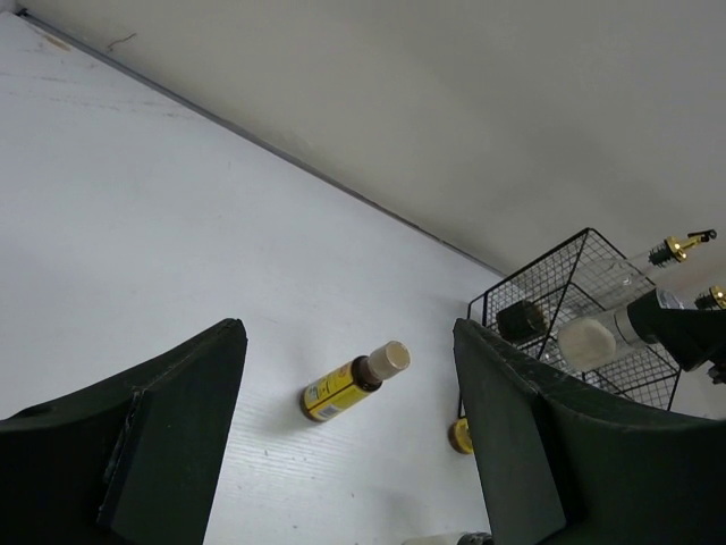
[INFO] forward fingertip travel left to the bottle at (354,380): 11 centimetres
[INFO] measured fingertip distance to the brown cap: 25 centimetres
